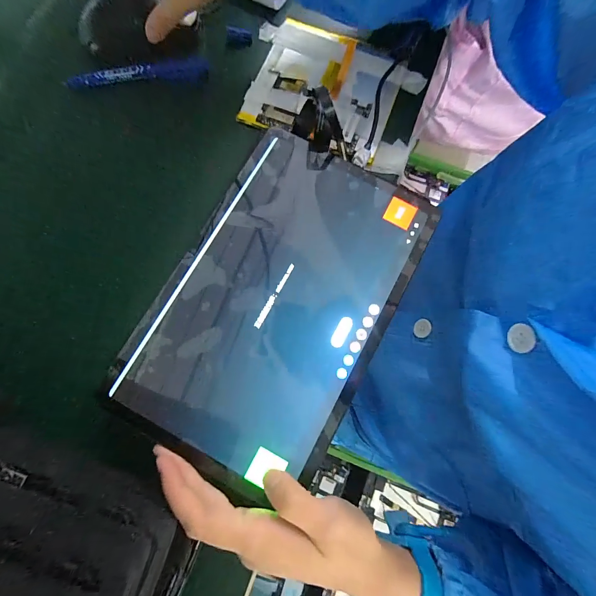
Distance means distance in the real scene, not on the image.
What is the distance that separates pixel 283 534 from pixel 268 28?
0.418 m

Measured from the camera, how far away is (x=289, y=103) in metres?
0.278

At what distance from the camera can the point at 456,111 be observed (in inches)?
29.44

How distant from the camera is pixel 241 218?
0.231 meters

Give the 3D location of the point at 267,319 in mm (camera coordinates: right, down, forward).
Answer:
(-22, 15, 218)

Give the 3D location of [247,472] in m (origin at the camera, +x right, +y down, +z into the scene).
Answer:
(-0.033, 0.112, 0.197)

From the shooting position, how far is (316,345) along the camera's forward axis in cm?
21.7

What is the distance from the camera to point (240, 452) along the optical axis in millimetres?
200

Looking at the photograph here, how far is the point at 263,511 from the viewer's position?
0.179 m

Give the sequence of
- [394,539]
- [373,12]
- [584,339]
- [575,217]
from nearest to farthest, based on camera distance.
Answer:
[584,339] < [575,217] < [394,539] < [373,12]

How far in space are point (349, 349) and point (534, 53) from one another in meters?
0.291

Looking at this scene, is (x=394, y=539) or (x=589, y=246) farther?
(x=394, y=539)

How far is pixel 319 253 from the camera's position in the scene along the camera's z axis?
0.757ft

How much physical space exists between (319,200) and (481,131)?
2.675ft

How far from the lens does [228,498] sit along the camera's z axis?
19.2cm

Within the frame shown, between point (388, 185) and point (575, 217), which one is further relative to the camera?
point (388, 185)

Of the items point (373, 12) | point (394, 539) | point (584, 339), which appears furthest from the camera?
point (373, 12)

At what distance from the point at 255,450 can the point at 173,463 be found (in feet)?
0.162

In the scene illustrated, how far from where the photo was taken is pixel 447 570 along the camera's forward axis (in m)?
0.206

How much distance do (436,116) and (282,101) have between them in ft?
2.172

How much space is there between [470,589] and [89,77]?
1.645 ft

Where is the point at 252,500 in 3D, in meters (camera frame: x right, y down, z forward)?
(-0.029, 0.129, 0.195)
